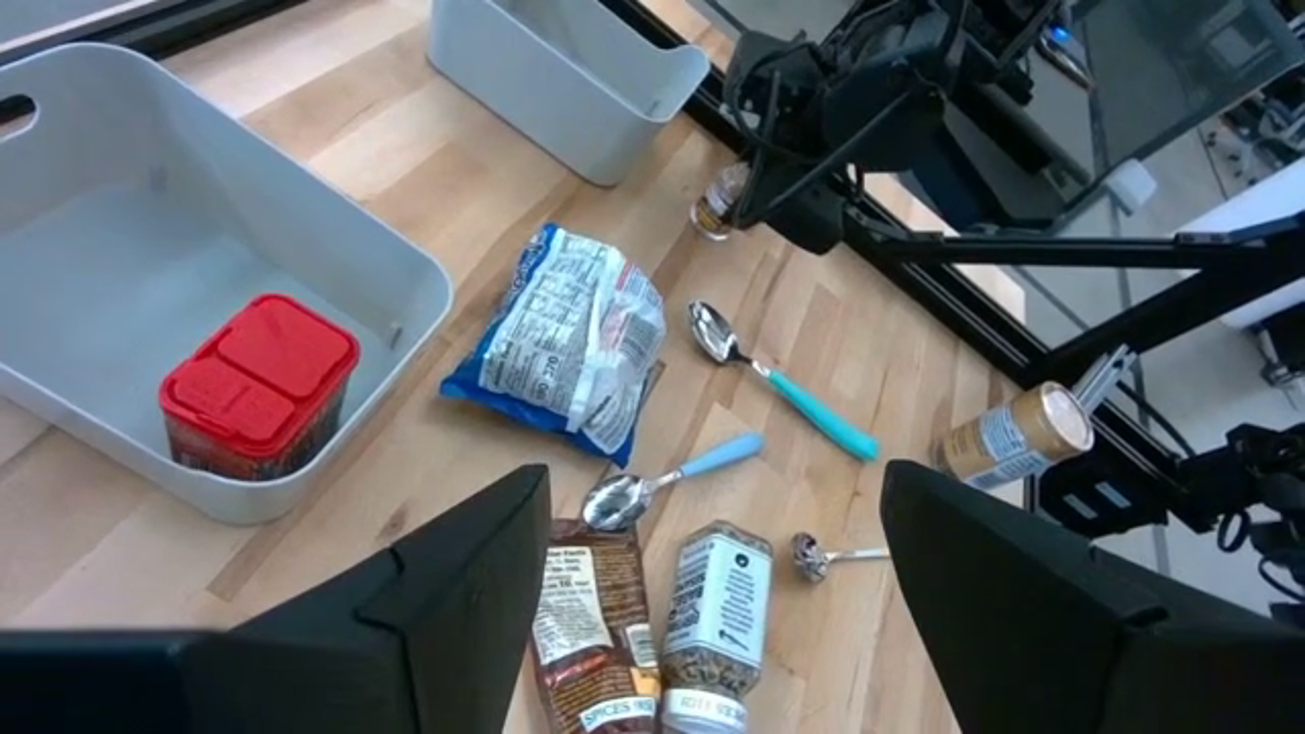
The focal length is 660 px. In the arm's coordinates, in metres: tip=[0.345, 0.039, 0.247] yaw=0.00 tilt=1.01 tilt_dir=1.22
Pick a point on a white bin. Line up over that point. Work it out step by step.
White bin: pixel (545, 58)
Spot straight below the gripper: (410, 680)
Offset right in the picture: about 0.001 m
Offset up in the picture: about 0.391 m
Picture right, in the arm's axes = (cos(yaw), sin(yaw)) = (cos(0.00), sin(0.00)) = (1.000, 0.000)
Picture up, in the arm's axes = (-sin(yaw), cos(yaw)) = (0.000, 1.000)
Move = offset right * picture right + offset up * picture up = 0.001 * (1.000, 0.000) + 0.391 * (0.000, 1.000) = (0.001, 0.391) m
New position = tip + move = (0.345, 0.039) + (0.001, 0.391) = (0.346, 0.430) m
Distance to move = sqrt(0.001^2 + 0.391^2) = 0.391 m
Lined up before moving (within 0.02 m)? 0.391 >= 0.02, so no
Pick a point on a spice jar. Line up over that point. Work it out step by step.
Spice jar: pixel (722, 571)
Spot straight below the gripper: (410, 680)
Offset right in the picture: about 0.151 m
Offset up in the picture: about 0.062 m
Picture right, in the arm's axes = (cos(yaw), sin(yaw)) = (cos(0.00), sin(0.00)) = (1.000, 0.000)
Picture up, in the arm's axes = (-sin(yaw), cos(yaw)) = (0.000, 1.000)
Move = offset right * picture right + offset up * picture up = 0.151 * (1.000, 0.000) + 0.062 * (0.000, 1.000) = (0.151, 0.062) m
New position = tip + move = (0.345, 0.039) + (0.151, 0.062) = (0.496, 0.101) m
Distance to move = sqrt(0.151^2 + 0.062^2) = 0.163 m
Lined up before moving (within 0.02 m)? 0.163 >= 0.02, so no
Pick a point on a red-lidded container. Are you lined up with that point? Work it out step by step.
Red-lidded container: pixel (251, 396)
Spot straight below the gripper: (410, 680)
Offset right in the picture: about -0.091 m
Offset up in the picture: about 0.083 m
Picture right, in the arm's axes = (cos(yaw), sin(yaw)) = (cos(0.00), sin(0.00)) = (1.000, 0.000)
Picture up, in the arm's axes = (-sin(yaw), cos(yaw)) = (0.000, 1.000)
Move = offset right * picture right + offset up * picture up = -0.091 * (1.000, 0.000) + 0.083 * (0.000, 1.000) = (-0.091, 0.083) m
New position = tip + move = (0.345, 0.039) + (-0.091, 0.083) = (0.254, 0.122) m
Distance to move = sqrt((-0.091)^2 + 0.083^2) = 0.123 m
Lined up (within 0.02 m)? 0.123 >= 0.02, so no
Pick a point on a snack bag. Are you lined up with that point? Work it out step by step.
Snack bag: pixel (555, 368)
Spot straight below the gripper: (410, 680)
Offset right in the picture: about 0.040 m
Offset up in the picture: about 0.159 m
Picture right, in the arm's axes = (cos(yaw), sin(yaw)) = (cos(0.00), sin(0.00)) = (1.000, 0.000)
Picture up, in the arm's axes = (-sin(yaw), cos(yaw)) = (0.000, 1.000)
Move = offset right * picture right + offset up * picture up = 0.040 * (1.000, 0.000) + 0.159 * (0.000, 1.000) = (0.040, 0.159) m
New position = tip + move = (0.345, 0.039) + (0.040, 0.159) = (0.385, 0.198) m
Distance to move = sqrt(0.040^2 + 0.159^2) = 0.164 m
Lined up (within 0.02 m)? 0.164 >= 0.02, so no
